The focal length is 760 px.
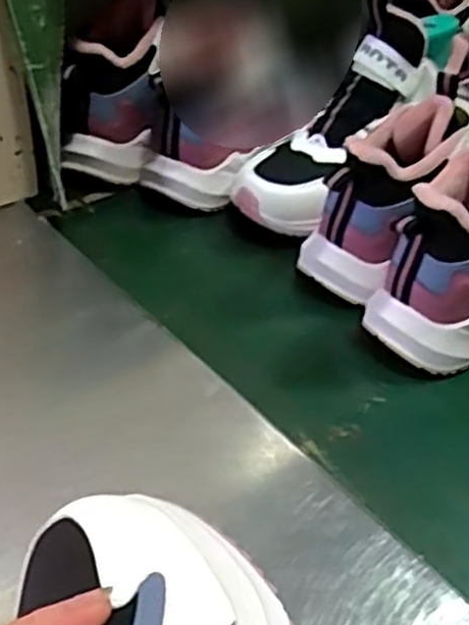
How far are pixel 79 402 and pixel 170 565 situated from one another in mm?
207

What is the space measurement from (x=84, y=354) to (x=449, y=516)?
0.236 m

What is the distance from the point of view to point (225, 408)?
16.69 inches

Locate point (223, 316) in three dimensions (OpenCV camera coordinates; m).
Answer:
(-0.008, 0.003, 0.546)

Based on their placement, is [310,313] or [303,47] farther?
[303,47]

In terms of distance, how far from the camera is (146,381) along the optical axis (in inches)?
17.65

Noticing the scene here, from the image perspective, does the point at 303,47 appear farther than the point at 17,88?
Yes

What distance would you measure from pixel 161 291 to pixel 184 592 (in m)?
0.345

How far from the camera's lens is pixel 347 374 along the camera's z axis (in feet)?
1.659

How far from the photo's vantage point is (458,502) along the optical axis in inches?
17.24

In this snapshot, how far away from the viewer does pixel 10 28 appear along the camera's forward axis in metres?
0.511

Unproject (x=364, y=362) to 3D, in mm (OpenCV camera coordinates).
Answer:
(89, 34, 516)

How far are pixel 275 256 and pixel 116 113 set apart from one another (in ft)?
0.569

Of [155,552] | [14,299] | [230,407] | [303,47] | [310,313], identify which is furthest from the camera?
[303,47]

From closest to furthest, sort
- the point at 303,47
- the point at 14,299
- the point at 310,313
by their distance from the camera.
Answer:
the point at 14,299 → the point at 310,313 → the point at 303,47

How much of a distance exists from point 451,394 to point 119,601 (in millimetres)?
320

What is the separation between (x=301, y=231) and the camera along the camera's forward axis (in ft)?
1.936

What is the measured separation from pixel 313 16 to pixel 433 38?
0.460ft

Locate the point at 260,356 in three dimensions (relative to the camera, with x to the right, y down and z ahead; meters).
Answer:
(0.018, 0.030, 0.516)

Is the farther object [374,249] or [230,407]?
[374,249]

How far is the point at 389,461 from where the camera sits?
45.8 cm

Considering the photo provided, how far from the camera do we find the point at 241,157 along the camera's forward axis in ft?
2.073

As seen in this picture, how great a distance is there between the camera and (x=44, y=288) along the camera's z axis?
1.667 feet
